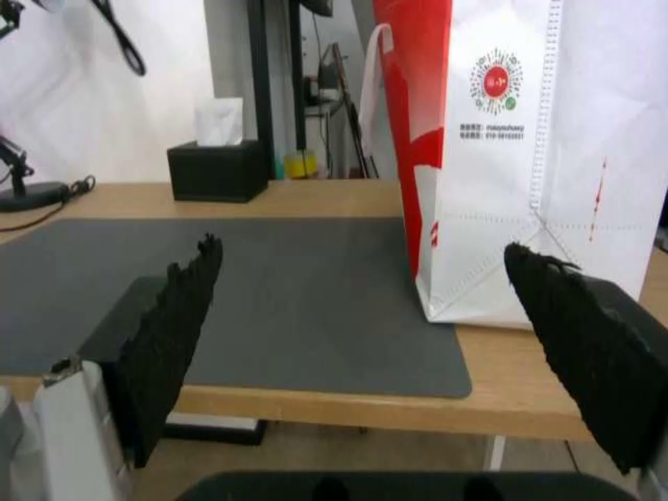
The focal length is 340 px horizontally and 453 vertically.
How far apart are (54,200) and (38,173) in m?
0.29

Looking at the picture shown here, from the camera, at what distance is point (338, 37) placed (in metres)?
2.83

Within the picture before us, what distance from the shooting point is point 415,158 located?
0.38 meters

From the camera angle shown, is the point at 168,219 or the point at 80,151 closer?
the point at 168,219

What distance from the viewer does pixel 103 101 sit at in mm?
948

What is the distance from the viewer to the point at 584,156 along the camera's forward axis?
1.039 feet

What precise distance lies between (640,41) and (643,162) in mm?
81

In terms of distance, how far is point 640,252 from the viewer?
0.34 meters

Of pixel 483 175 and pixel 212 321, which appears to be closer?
pixel 483 175

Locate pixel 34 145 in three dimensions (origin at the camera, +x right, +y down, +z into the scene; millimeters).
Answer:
(-907, -239, 1010)

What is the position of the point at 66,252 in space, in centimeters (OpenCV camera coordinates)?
(-48.6, 0.2, 60.6)

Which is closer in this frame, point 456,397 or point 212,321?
point 456,397

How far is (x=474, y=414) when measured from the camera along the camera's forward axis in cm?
31.2

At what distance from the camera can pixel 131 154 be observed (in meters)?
0.98

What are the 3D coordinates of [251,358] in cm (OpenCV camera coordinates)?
(-9.2, 8.8, 37.0)

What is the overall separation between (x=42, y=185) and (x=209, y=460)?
84.6cm

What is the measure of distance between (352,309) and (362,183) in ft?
1.56

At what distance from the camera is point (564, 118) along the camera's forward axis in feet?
1.03

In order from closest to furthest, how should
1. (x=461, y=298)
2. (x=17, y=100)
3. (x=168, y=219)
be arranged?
(x=461, y=298) < (x=168, y=219) < (x=17, y=100)

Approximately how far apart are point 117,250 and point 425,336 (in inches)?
21.35

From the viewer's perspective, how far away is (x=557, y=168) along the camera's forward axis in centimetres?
32.3

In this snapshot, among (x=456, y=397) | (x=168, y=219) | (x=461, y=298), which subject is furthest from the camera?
(x=168, y=219)

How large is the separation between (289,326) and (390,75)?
10.06 inches
